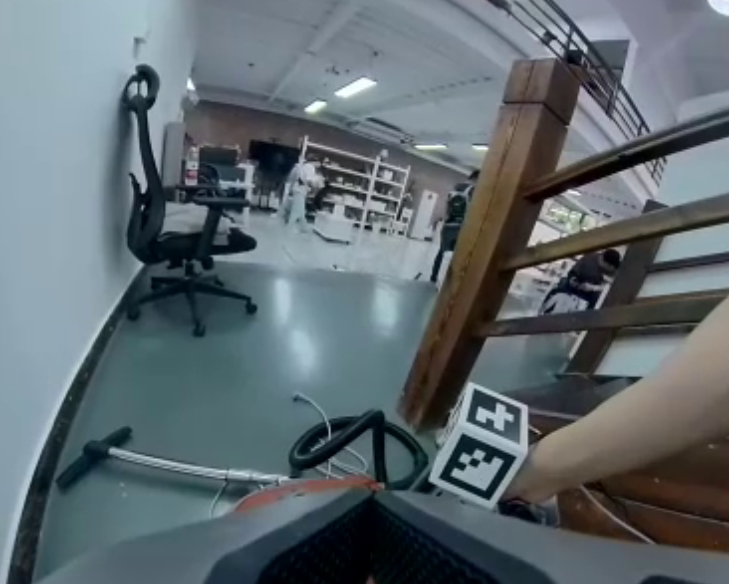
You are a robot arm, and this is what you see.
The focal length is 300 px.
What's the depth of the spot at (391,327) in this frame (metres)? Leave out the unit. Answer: 2.03
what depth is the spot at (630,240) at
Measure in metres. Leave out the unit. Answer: 0.55
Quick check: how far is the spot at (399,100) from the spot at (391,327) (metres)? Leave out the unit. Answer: 4.37
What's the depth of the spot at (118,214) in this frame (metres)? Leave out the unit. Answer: 1.23
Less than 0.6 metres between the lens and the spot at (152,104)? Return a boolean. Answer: False
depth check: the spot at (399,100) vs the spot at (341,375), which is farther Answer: spot at (399,100)
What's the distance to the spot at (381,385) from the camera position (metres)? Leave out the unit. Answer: 1.34
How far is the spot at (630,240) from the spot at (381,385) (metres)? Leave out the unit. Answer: 1.10
